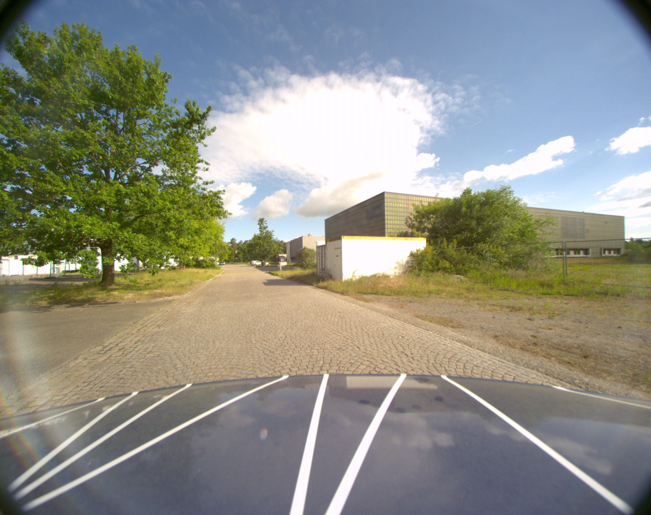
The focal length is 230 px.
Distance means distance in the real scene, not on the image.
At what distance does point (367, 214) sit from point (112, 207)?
30.7 meters

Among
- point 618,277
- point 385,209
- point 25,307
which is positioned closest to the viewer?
point 25,307

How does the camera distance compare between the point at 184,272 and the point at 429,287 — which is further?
the point at 184,272

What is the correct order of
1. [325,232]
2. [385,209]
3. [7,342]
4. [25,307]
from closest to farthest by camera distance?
[7,342], [25,307], [385,209], [325,232]

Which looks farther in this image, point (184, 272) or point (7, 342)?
point (184, 272)

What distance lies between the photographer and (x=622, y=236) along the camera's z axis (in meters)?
54.2

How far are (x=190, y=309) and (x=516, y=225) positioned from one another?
747 inches

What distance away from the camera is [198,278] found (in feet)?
57.3

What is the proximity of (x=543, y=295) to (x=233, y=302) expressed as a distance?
1201 cm

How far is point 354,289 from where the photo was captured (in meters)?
10.5

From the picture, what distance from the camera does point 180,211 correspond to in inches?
409

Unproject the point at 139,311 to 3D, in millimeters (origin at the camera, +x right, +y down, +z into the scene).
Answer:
(-6660, 1815, 8121)

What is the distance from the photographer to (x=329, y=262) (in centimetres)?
1506

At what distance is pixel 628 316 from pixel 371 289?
24.1 feet

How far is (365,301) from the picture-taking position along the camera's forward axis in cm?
849

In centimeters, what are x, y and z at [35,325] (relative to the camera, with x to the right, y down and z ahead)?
(-808, 180, 635)

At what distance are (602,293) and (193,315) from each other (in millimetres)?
14266

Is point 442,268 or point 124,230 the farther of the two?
point 442,268

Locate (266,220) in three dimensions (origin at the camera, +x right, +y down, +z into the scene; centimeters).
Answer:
(-1766, -1146, 6642)

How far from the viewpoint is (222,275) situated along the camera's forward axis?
88.1ft

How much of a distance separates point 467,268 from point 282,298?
10982 mm

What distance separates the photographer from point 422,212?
67.9ft

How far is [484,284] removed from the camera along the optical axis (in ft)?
37.1
